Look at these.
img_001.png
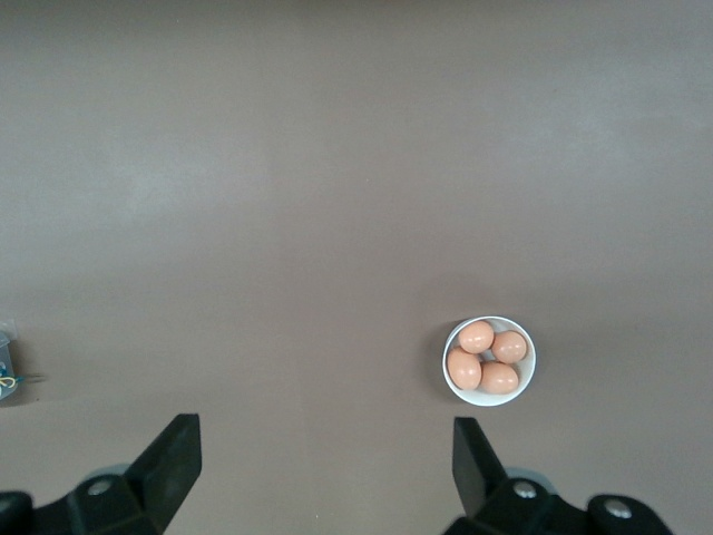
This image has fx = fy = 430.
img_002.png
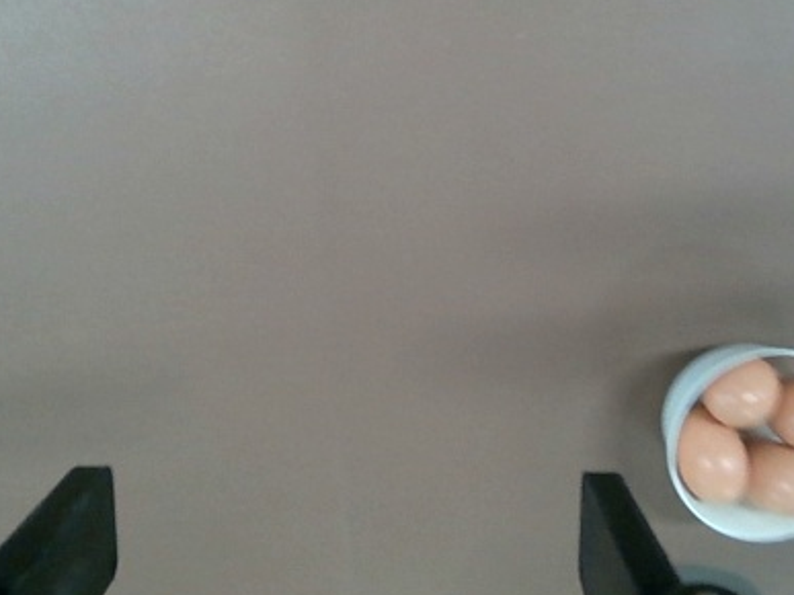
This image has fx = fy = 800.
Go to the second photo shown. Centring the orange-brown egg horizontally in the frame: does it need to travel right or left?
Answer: Left.
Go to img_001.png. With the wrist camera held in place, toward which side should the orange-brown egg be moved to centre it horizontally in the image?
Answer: Left.
